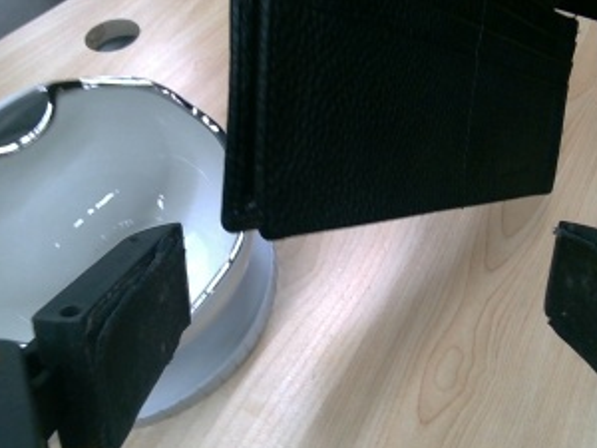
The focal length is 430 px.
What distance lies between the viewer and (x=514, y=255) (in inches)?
10.17

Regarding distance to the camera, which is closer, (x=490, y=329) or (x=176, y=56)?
(x=490, y=329)

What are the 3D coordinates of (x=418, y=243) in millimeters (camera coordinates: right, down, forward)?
(76, 12, 268)

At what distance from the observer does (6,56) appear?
39.0 centimetres

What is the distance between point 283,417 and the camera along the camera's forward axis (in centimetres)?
22.0

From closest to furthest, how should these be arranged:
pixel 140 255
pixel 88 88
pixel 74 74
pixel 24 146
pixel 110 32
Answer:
1. pixel 140 255
2. pixel 24 146
3. pixel 88 88
4. pixel 74 74
5. pixel 110 32

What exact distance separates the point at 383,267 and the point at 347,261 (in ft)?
0.072

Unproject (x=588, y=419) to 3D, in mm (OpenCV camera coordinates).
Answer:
(145, 98, 208)

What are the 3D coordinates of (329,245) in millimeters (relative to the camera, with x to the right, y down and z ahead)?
(20, 14, 271)

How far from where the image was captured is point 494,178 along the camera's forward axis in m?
0.182

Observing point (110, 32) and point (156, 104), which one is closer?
point (156, 104)

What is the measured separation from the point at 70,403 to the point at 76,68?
1.256 ft

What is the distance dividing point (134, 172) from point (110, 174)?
1.2cm

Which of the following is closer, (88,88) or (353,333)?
(88,88)

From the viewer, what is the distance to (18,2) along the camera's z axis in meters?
1.443

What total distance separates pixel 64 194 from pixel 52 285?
1.93 inches

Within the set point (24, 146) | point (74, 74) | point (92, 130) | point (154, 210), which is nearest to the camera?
point (24, 146)

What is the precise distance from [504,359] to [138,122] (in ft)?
0.749

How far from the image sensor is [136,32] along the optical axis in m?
0.401

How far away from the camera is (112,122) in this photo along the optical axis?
0.220 meters

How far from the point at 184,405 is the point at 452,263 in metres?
0.170

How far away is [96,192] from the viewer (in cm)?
24.6

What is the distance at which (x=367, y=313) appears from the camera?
0.805 feet
